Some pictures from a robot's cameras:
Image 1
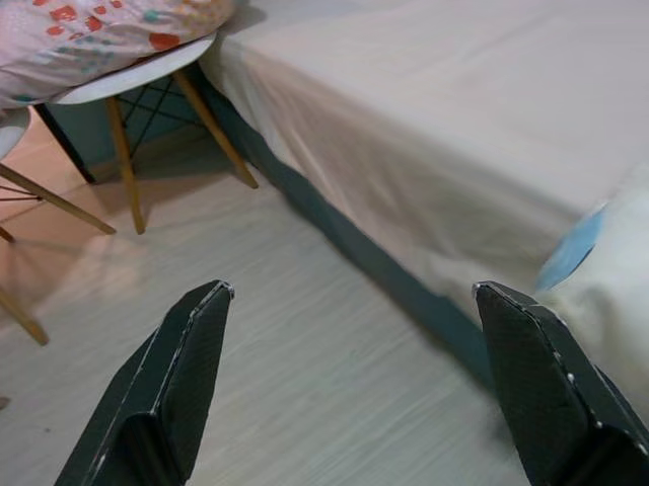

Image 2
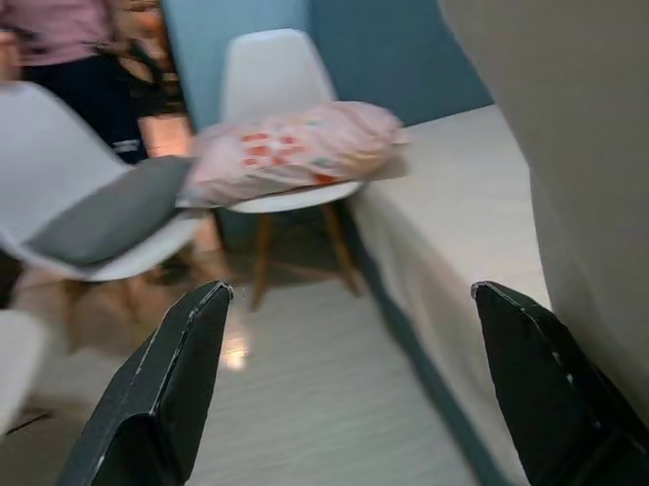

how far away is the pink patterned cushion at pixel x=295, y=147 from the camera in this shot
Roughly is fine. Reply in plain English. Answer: The pink patterned cushion at pixel x=295, y=147 lies at roughly 110 centimetres from the camera.
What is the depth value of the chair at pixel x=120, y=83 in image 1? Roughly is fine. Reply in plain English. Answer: Looking through the camera, the chair at pixel x=120, y=83 in image 1 is about 90 centimetres away.
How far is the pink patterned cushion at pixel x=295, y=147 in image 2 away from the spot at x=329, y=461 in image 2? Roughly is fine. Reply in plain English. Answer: The distance of the pink patterned cushion at pixel x=295, y=147 in image 2 from the spot at x=329, y=461 in image 2 is about 77 centimetres.
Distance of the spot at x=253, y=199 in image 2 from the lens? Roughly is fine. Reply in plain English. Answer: Along the camera's viewing axis, the spot at x=253, y=199 in image 2 is 115 centimetres out.
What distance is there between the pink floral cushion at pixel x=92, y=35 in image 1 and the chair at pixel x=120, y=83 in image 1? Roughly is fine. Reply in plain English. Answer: In the real scene, the pink floral cushion at pixel x=92, y=35 in image 1 and the chair at pixel x=120, y=83 in image 1 are separated by 10 centimetres, point to point.
